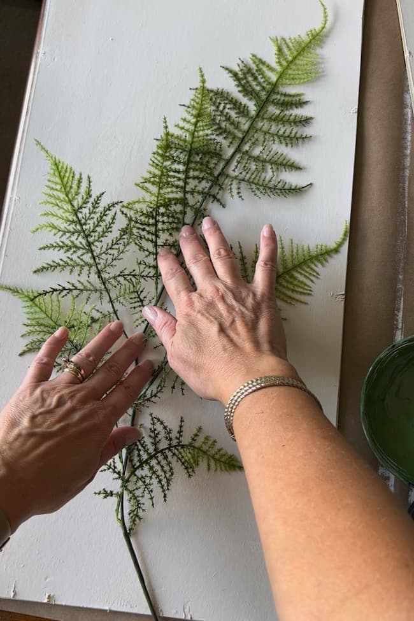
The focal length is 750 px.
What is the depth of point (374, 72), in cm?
74.5
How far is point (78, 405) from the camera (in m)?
0.622
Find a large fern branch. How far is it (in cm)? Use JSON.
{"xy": [81, 228], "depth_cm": 69.3}
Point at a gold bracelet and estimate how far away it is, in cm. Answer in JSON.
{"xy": [258, 386], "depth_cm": 56.8}
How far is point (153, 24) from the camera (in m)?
0.742
